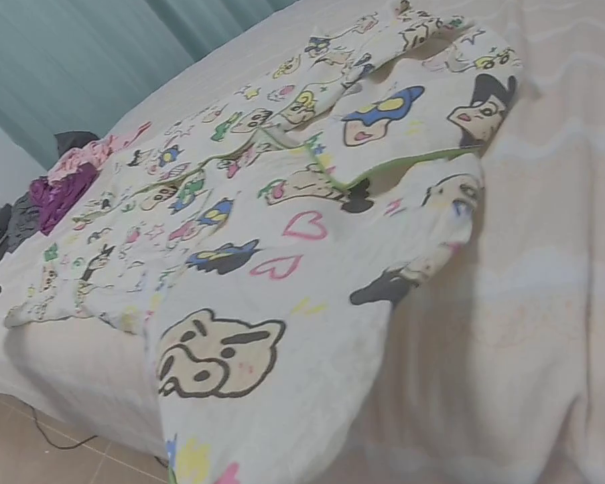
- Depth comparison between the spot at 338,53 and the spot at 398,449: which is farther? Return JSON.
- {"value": "spot at 338,53"}
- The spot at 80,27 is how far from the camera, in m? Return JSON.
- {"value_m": 1.55}
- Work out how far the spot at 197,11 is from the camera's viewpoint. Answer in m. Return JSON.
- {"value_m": 1.53}
